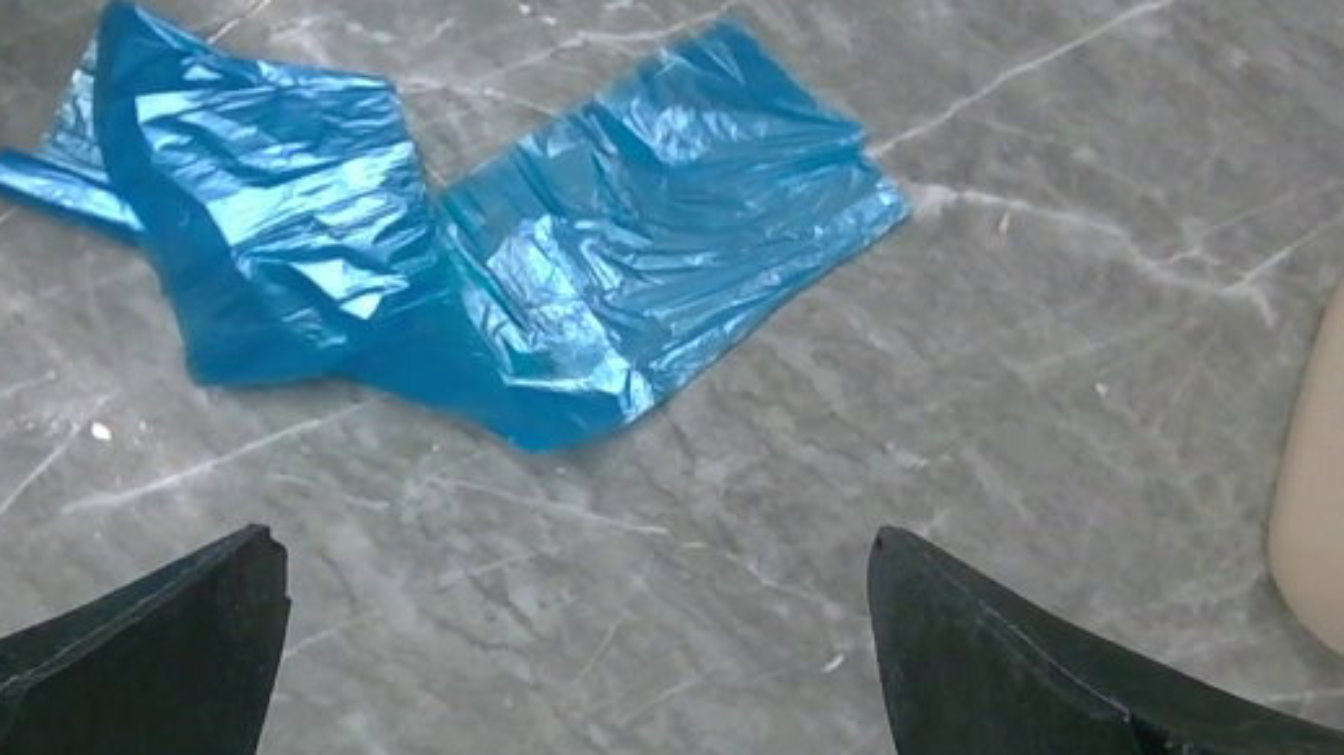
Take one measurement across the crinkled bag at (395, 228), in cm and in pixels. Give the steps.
Real span ≈ 30.7 cm
Edges: (56, 215), (865, 246)
Span in the image = √((865 - 56)² + (246 - 215)²) = 810 px
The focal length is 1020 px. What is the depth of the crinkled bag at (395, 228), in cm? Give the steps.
Depth = focal length · real span / span in the image = 1020 · 30.7 / 810 = 38.7 cm
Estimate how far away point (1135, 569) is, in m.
0.406
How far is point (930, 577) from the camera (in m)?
0.124
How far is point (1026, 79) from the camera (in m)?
0.409
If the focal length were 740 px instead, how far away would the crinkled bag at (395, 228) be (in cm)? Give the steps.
Depth = focal length · real span / span in the image = 740 · 30.7 / 810 = 28.0 cm
